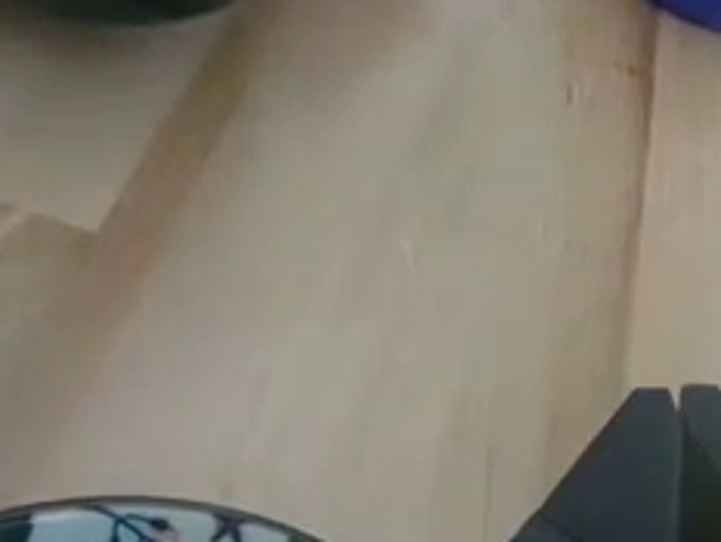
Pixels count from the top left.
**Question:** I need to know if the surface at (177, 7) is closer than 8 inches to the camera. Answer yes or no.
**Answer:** No

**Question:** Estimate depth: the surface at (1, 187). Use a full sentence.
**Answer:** Measured from the camera, the surface at (1, 187) is 10.1 inches away.

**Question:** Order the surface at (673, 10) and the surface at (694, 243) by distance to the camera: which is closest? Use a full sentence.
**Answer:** The nearer to the camera, of the surface at (673, 10) and the surface at (694, 243), is the surface at (694, 243).

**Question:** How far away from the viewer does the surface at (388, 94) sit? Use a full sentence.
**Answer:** The estimated depth of the surface at (388, 94) from the camera is 12.3 inches.

